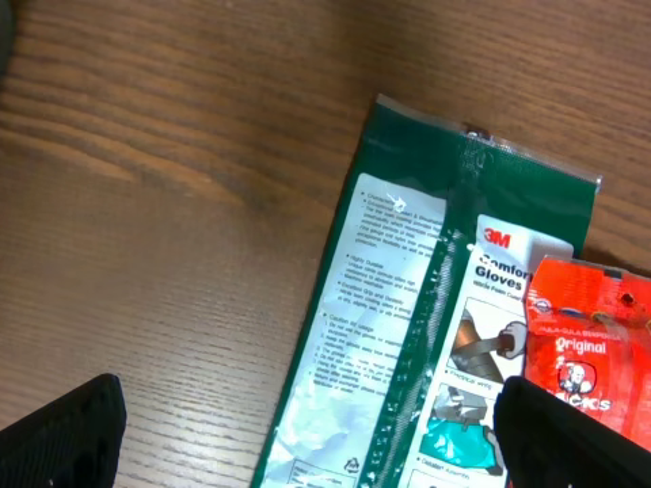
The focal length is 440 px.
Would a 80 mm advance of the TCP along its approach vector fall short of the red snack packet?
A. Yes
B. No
A.
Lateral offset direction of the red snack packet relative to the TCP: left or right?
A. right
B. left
A.
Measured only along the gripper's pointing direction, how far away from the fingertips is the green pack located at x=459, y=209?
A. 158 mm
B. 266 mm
A.
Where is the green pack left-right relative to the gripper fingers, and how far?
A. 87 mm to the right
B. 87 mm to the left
A.
